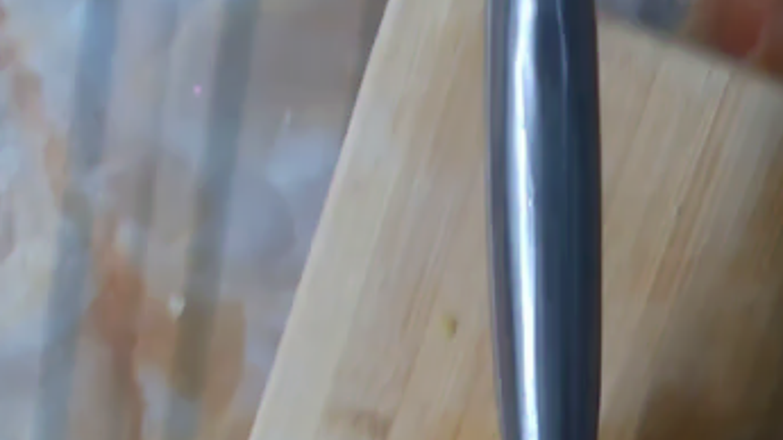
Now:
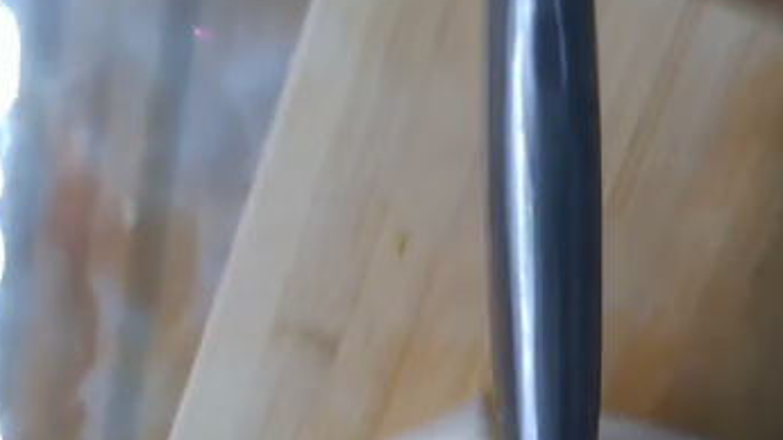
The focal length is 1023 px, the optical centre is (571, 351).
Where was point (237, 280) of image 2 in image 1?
[287, 367]
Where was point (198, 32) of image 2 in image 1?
[244, 123]
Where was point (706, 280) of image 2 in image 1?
[755, 351]
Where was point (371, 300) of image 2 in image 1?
[421, 382]
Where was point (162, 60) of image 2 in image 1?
[207, 151]
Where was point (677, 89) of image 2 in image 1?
[721, 166]
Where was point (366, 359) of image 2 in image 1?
out of view
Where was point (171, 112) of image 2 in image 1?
[216, 202]
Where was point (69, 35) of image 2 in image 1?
[113, 129]
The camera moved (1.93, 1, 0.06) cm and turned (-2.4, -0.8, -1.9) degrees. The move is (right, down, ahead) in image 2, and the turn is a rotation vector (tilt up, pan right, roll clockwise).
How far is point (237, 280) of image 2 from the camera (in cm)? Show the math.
Match in image 1: (287, 367)
Lens distortion: small
Without the rotation = (287, 367) rotated by (2.4, 0.8, 1.9) degrees = (303, 315)
Parallax in x = 303 - 237 = 66 px
Pixels from centre = 303 - 571 = -268 px
Depth = (focal length * move right - pixels from centre * move ahead) / parallax = (1023 * 1.93 - (-268) * 0.06) / 66 = (1974.39 - (-16.08)) / 66 = 1990.47 / 66 = 30.2 cm
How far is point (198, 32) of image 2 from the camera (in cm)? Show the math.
Match in image 1: (244, 123)
Lens distortion: small
Without the rotation = (244, 123) rotated by (2.4, 0.8, 1.9) degrees = (265, 68)
Parallax in x = 265 - 198 = 67 px
Pixels from centre = 265 - 571 = -306 px
Depth = (focal length * move right - pixels from centre * move ahead) / parallax = (1023 * 1.93 - (-306) * 0.06) / 67 = (1974.39 - (-18.36)) / 67 = 1992.75 / 67 = 29.7 cm
